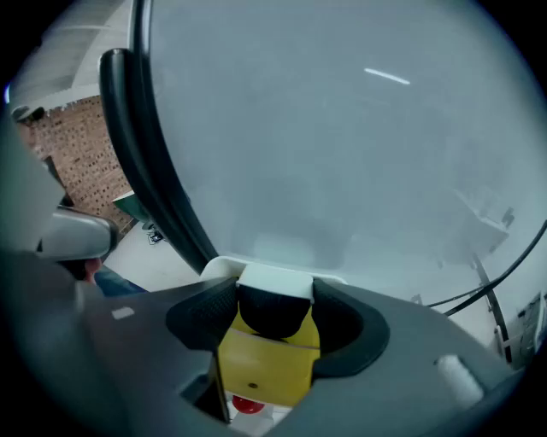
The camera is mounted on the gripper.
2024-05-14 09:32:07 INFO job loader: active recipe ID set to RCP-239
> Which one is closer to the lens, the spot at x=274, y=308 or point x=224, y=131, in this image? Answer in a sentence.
Point x=224, y=131 is closer.
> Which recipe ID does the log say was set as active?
The active recipe ID was set to RCP-239.
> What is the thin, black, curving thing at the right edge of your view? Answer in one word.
Cable
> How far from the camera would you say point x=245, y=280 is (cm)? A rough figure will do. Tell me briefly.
Somewhere near 9 cm.
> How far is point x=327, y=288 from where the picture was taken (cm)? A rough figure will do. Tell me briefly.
Looks like 7 cm.
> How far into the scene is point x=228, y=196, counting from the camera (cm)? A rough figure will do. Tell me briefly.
Close to 7 cm.
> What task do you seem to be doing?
Working at a large, smooth, pale panel
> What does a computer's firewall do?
Filters network traffic
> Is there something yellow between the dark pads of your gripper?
Yes, there is something yellow between the dark pads.
